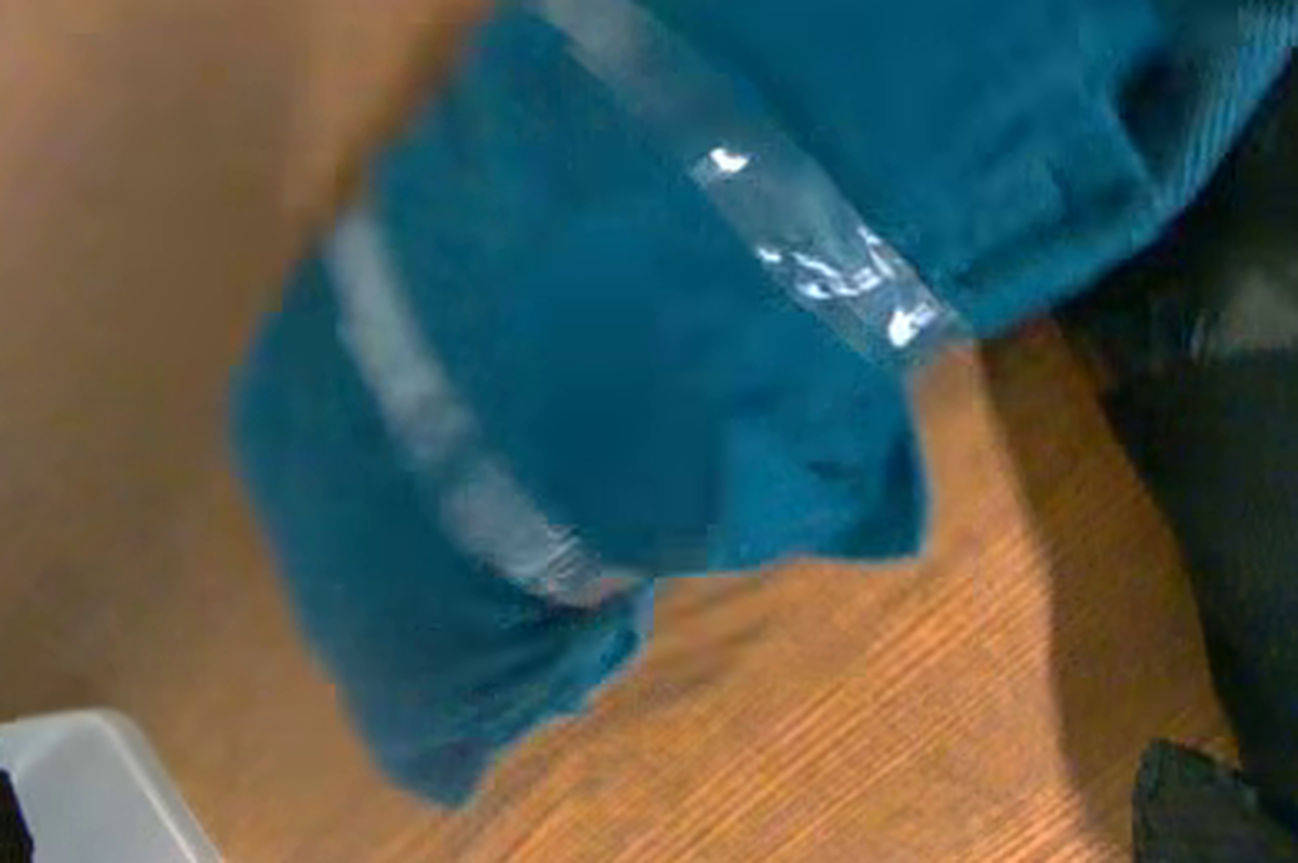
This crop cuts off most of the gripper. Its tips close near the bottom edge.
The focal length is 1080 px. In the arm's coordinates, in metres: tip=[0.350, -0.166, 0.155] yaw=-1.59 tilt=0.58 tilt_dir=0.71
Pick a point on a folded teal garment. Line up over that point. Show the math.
Folded teal garment: pixel (698, 333)
Going straight down, the gripper lands at: (835, 576)
Error right in the image: about -0.014 m
Error up in the image: about 0.051 m
Image right, in the arm's axes = (cos(yaw), sin(yaw)) = (cos(-1.59), sin(-1.59)) = (-0.019, -1.000)
Image up, in the arm's axes = (-sin(yaw), cos(yaw)) = (1.000, -0.019)
Move = error right * image right + error up * image up = -0.014 * (-0.019, -1.000) + 0.051 * (1.000, -0.019) = (0.051, 0.013) m
Goal = tip + move = (0.350, -0.166) + (0.051, 0.013) = (0.401, -0.153) m
Length of the move = sqrt(0.051^2 + 0.013^2) = 0.053 m
Lined up before the move (within 0.02 m)? 0.053 >= 0.02, so no
